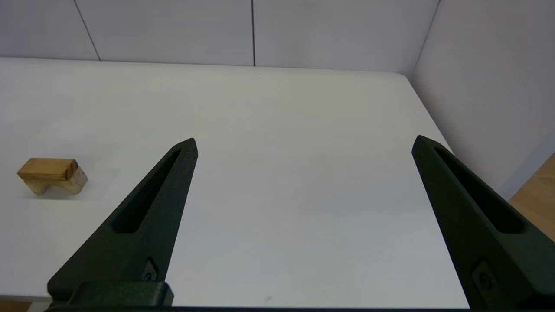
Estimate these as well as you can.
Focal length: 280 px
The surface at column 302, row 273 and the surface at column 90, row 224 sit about 10.5 inches from each other.
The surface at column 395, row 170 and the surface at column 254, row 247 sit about 9.9 inches from each other.
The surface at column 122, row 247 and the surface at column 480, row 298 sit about 3.9 inches from each other.
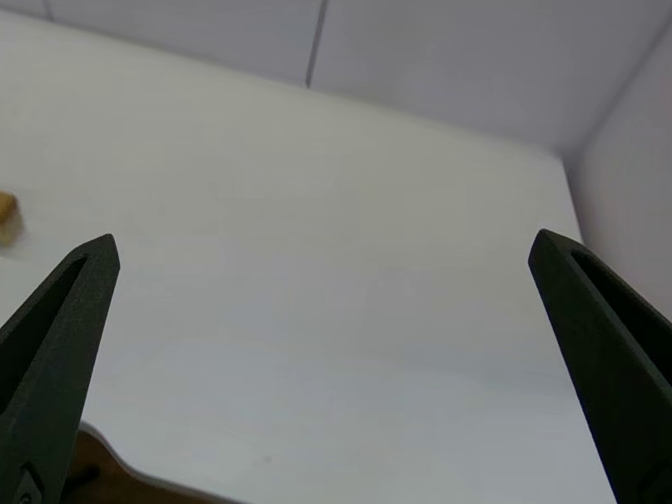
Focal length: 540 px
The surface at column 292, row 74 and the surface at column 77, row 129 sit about 12.3 inches from each other.
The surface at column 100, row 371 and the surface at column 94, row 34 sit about 22.8 inches from each other.
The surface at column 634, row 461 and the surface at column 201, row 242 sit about 18.7 inches from each other.
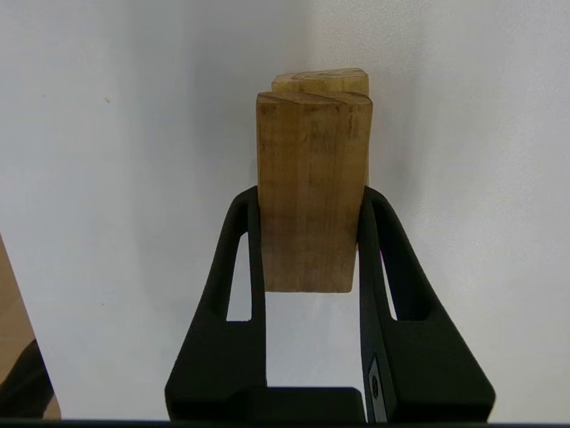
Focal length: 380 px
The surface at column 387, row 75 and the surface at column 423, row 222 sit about 3.0 inches from each other.
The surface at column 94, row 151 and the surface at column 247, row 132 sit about 3.2 inches from each other.
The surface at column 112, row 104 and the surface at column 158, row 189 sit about 1.9 inches from each other.
